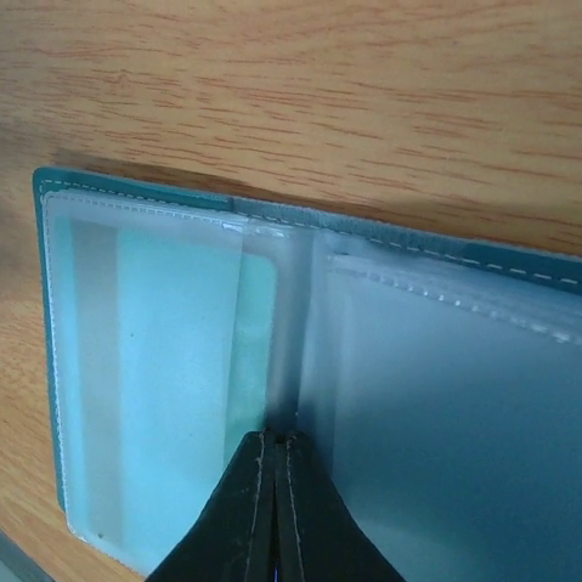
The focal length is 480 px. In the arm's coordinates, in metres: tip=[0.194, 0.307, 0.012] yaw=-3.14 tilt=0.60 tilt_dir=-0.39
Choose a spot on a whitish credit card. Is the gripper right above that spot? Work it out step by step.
Whitish credit card: pixel (136, 365)
Where the gripper would land: (288, 445)
Offset right in the image ≈ -0.031 m
Offset up in the image ≈ 0.015 m
Image right, in the arm's axes = (cos(yaw), sin(yaw)) = (cos(-3.14), sin(-3.14)) = (-1.000, -0.002)
Image up, in the arm's axes = (-sin(yaw), cos(yaw)) = (0.002, -1.000)
Move = offset right × image right + offset up × image up = -0.031 × (-1.000, -0.002) + 0.015 × (0.002, -1.000) = (0.031, -0.015) m
Goal = tip + move = (0.194, 0.307) + (0.031, -0.015) = (0.225, 0.292) m
Length of the move = √(0.031² + (-0.015)²) = 0.034 m
Lined up (within 0.02 m)? 0.034 ≥ 0.02, so no
